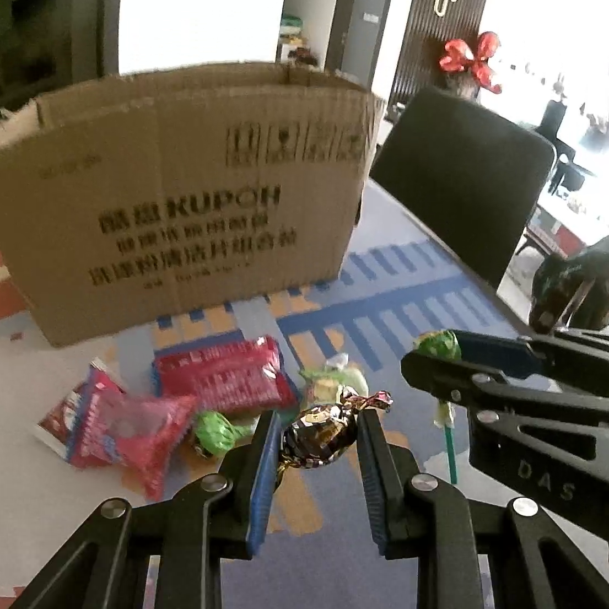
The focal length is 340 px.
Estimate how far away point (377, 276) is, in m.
0.283
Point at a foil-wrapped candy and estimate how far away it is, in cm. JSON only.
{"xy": [323, 432], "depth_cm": 10.9}
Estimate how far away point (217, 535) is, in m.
0.061
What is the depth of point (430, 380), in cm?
14.6
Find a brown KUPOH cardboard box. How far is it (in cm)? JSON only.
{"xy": [139, 199], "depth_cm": 14.5}
